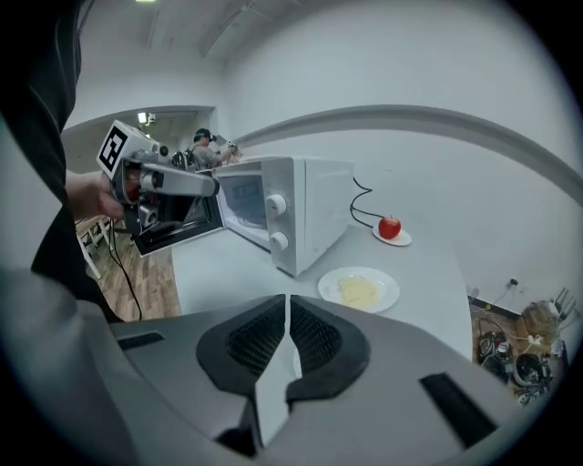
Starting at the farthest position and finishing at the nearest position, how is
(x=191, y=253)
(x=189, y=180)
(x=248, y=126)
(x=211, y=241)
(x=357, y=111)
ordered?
(x=248, y=126), (x=357, y=111), (x=211, y=241), (x=191, y=253), (x=189, y=180)

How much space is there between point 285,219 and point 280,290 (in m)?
0.155

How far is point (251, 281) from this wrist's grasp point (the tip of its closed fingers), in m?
0.229

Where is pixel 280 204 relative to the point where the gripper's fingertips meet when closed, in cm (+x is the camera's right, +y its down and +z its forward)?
(-0.9, -9.6, 11.8)

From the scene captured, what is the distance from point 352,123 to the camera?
100.4cm

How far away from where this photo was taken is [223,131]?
201.0 cm

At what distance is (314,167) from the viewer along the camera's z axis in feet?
0.747

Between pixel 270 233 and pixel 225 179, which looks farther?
pixel 225 179

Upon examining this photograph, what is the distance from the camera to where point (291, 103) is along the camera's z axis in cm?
114.6

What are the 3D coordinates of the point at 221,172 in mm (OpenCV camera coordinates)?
(-231, -197, 419)

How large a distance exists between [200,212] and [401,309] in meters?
0.680

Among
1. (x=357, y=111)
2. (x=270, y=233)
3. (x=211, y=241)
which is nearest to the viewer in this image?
(x=270, y=233)

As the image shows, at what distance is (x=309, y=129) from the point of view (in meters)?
1.301

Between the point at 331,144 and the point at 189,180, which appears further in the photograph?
the point at 331,144

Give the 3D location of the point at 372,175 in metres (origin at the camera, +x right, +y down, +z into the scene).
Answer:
(0.735, -0.497, 1.079)

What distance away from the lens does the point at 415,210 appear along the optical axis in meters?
0.916

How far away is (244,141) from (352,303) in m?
2.652

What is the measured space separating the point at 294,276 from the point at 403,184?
1216 mm

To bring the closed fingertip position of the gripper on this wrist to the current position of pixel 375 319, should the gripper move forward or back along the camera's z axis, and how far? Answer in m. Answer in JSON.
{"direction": "back", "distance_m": 0.047}

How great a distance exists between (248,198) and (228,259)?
1.099 feet

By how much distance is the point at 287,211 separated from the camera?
23.5cm

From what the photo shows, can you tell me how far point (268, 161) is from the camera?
22.0 centimetres

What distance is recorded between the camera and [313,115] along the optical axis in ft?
3.620

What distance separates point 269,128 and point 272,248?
6.110 feet

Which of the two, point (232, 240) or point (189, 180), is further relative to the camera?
point (232, 240)

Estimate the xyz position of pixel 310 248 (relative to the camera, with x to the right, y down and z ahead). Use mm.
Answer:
(44, 39, 298)

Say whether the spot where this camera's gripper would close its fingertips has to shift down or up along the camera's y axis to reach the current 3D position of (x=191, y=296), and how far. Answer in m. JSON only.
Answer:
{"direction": "down", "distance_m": 0.099}
